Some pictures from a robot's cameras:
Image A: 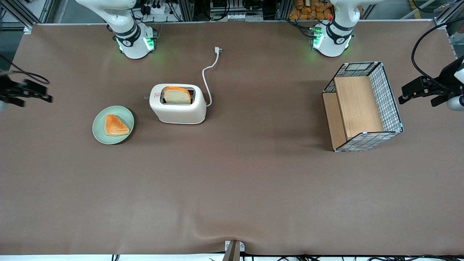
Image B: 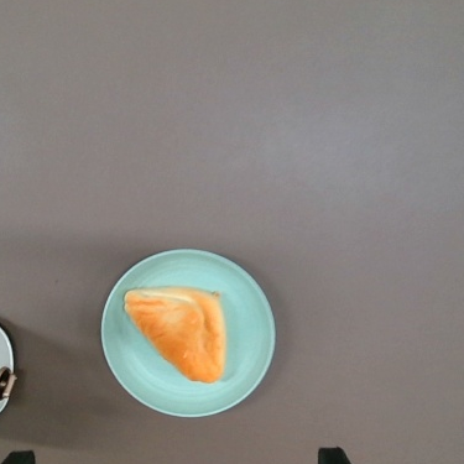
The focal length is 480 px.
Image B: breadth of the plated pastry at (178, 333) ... 9 cm
